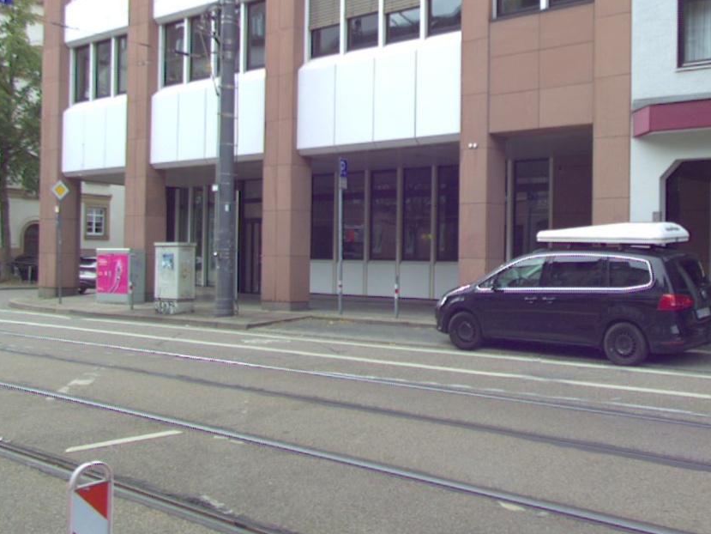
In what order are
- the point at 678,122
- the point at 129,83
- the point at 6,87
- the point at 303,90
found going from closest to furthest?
the point at 678,122 → the point at 303,90 → the point at 129,83 → the point at 6,87

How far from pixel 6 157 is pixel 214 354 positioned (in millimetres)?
32422

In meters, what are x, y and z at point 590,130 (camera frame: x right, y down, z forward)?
(4.46, -2.51, 15.87)

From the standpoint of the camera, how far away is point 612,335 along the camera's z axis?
1247cm

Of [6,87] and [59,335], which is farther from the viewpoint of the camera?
[6,87]

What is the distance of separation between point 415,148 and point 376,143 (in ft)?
3.06

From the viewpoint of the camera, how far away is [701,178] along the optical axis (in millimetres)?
17874

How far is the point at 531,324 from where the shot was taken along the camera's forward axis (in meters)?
13.4

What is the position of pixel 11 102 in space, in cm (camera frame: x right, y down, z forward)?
(-1552, -724, 3966)

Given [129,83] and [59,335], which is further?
[129,83]

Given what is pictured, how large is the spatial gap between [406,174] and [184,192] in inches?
448

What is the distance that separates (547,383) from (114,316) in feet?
46.7

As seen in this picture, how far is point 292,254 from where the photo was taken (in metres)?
20.7

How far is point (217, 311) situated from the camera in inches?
878

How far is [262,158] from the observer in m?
21.6

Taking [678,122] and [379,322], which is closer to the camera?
[678,122]

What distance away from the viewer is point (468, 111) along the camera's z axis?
17.2m

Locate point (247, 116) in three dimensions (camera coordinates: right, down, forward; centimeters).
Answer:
(-273, -375, 2200)

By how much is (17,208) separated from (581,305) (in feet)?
135

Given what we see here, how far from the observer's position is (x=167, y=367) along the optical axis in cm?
1148

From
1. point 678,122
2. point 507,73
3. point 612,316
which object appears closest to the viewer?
point 612,316

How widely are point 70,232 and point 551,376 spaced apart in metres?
21.1

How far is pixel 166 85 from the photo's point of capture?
977 inches
